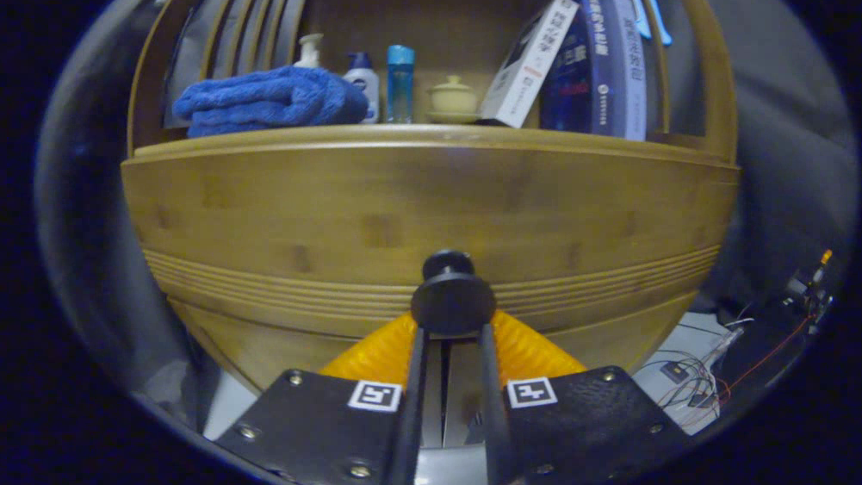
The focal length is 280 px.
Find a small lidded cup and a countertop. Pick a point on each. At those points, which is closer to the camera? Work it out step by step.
Small lidded cup: at (454, 98), depth ≈ 36.1 cm
Countertop: at (422, 135), depth ≈ 12.9 cm
Depths: 12.9 < 36.1
Closer to the camera: countertop
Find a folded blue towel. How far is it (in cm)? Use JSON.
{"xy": [266, 100], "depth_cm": 17.3}
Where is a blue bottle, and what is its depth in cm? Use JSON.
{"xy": [400, 83], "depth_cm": 36.8}
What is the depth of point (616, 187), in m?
0.15
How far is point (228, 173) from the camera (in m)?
0.12
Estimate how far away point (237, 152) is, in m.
0.12
